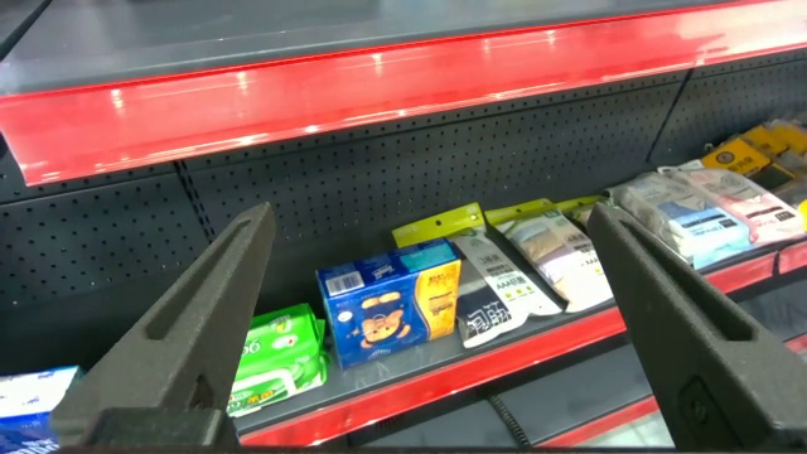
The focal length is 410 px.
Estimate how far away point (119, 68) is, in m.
0.196
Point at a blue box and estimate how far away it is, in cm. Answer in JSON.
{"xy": [391, 291], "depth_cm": 46.4}
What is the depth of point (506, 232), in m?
0.702
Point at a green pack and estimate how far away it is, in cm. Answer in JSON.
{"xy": [284, 358], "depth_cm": 44.4}
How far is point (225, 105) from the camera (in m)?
0.211
